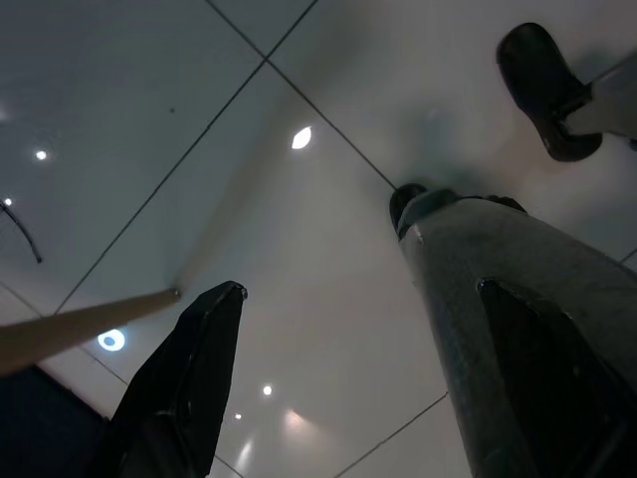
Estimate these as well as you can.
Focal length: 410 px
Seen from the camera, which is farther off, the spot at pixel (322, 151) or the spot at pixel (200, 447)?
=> I think the spot at pixel (322, 151).
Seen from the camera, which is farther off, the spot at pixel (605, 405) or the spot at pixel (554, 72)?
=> I think the spot at pixel (554, 72).
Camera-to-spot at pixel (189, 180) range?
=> Somewhere near 0.606 m.
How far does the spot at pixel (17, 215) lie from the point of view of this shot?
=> Estimated at 0.658 m.
